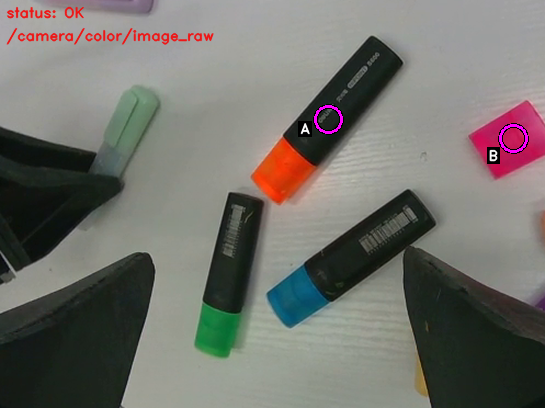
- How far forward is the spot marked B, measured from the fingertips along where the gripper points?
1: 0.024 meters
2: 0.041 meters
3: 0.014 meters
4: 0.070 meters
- 4
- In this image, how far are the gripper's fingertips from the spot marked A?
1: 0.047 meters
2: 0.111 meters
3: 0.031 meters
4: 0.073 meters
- 2
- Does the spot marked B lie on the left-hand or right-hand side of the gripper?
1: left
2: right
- 2
